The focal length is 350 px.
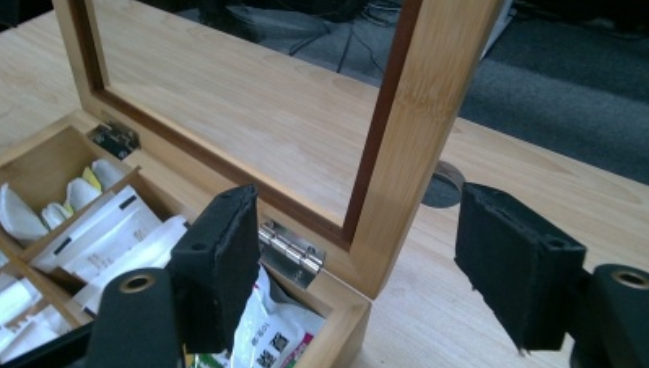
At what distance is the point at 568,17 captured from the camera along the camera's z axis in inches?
66.19

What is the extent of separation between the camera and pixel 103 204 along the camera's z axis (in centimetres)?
19.0

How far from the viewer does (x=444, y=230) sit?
10.15 inches

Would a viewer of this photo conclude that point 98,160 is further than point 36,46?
No

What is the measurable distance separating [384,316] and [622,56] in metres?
1.89

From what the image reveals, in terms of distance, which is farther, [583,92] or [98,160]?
[583,92]

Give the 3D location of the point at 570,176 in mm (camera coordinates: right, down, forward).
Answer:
(201, -6, 285)

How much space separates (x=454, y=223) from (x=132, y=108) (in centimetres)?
23.0

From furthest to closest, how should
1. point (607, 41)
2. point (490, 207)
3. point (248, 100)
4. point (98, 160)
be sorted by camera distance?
point (607, 41), point (248, 100), point (98, 160), point (490, 207)

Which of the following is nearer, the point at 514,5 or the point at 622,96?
the point at 622,96

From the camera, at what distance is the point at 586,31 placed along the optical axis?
5.316 ft

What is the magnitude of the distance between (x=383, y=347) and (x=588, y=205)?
0.637 feet

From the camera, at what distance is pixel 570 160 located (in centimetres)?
29.6

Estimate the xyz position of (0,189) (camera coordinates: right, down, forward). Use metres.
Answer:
(-0.189, 0.003, 0.208)

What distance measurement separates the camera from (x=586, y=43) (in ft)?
5.14

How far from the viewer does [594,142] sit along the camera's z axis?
3.943 ft

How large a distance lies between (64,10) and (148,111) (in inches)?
2.72

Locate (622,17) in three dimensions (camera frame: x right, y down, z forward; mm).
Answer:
(1375, -770, 1604)

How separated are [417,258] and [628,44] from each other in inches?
76.72

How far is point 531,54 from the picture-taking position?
4.999 ft

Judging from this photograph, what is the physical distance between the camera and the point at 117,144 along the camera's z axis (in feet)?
0.71

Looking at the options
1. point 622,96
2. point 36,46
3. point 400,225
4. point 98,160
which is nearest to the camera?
point 400,225

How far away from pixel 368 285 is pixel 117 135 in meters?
0.18
